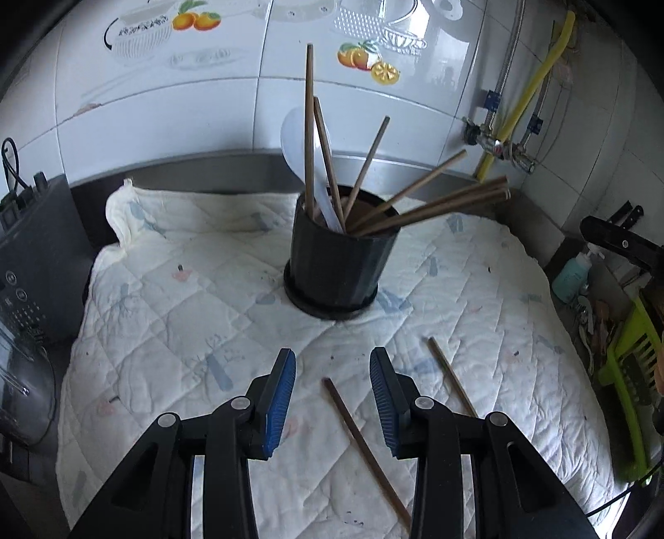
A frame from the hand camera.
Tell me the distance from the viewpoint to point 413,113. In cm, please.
33.1 cm
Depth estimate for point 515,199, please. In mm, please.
514 mm
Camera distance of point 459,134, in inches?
14.8 in
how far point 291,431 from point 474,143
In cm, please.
54.3 cm
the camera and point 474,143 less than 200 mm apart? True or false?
false
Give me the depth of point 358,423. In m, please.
0.205 m
